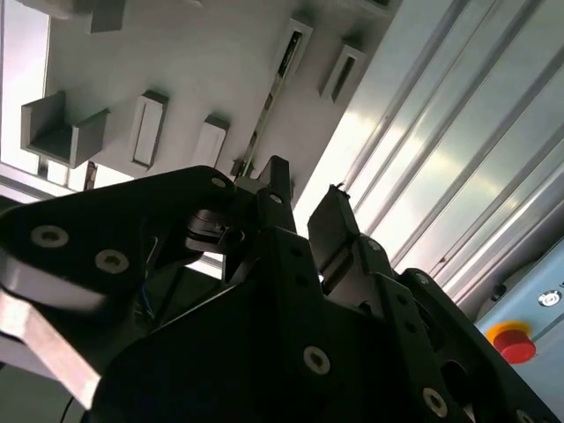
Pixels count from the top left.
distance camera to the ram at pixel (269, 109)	25.2 cm
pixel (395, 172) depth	27.9 cm
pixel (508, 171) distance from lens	27.2 cm
